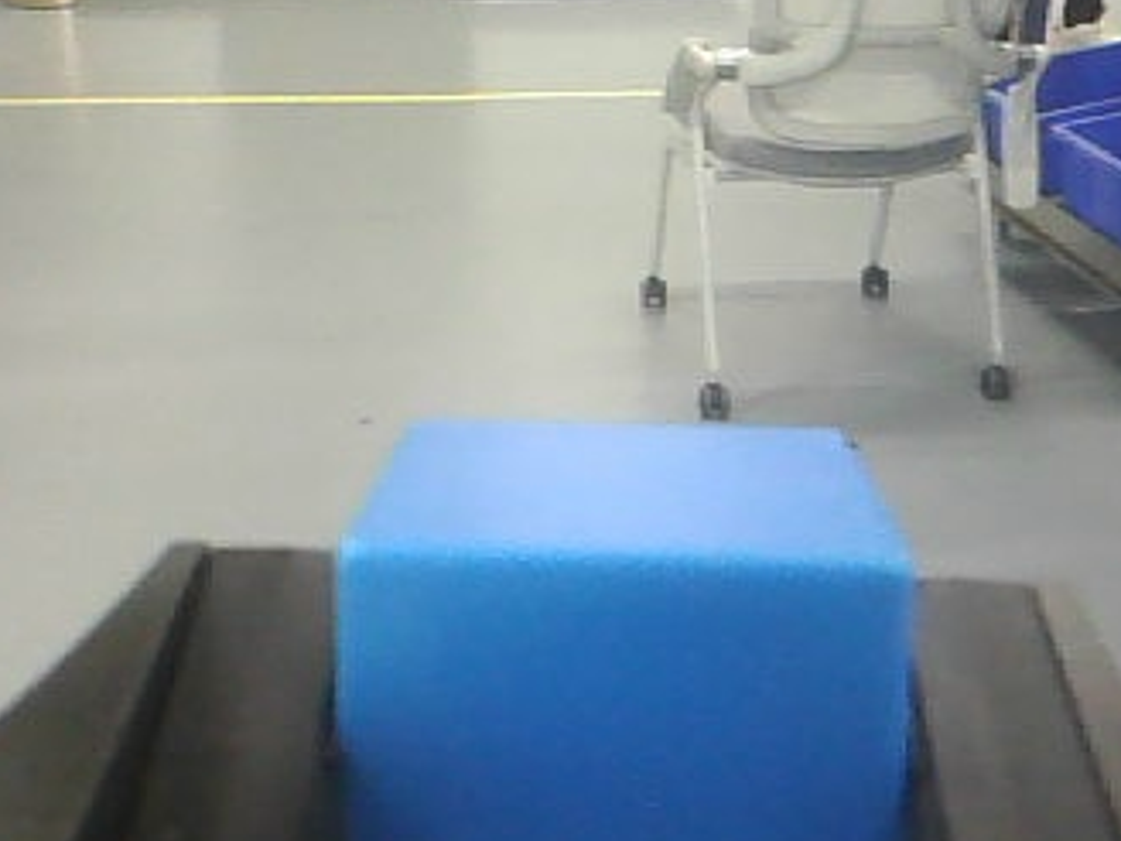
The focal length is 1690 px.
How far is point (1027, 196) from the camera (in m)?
2.629
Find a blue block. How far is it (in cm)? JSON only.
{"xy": [630, 637], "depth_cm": 9.2}
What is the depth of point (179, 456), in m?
2.455
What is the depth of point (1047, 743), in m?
0.094
